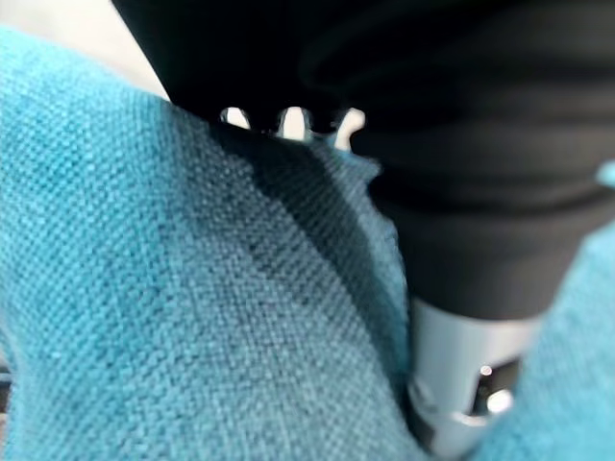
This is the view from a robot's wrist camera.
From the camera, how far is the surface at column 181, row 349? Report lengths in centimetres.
7.0 cm
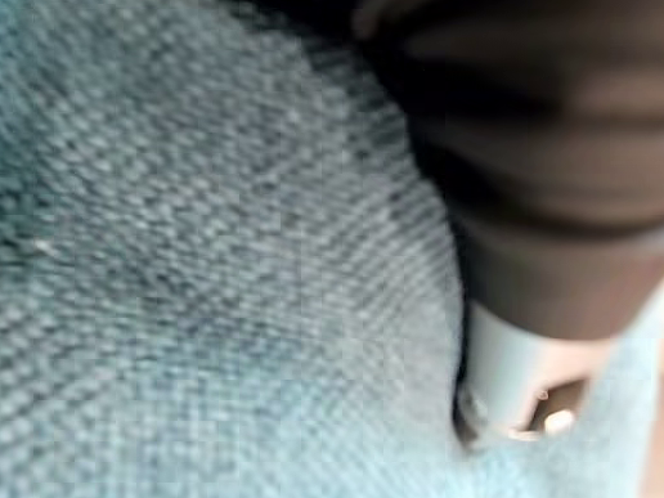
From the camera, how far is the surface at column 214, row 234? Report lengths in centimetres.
6.6 cm
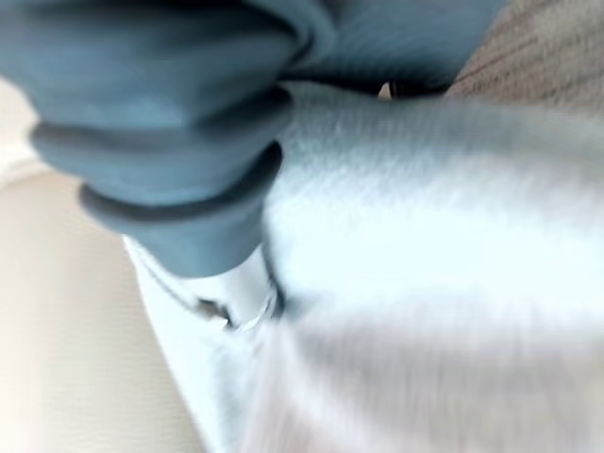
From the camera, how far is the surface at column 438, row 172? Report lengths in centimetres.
6.5 cm
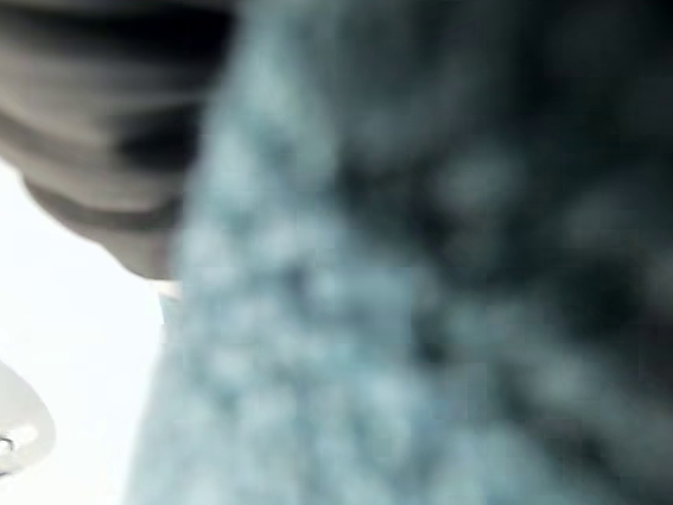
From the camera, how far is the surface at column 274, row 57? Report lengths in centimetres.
5.5 cm
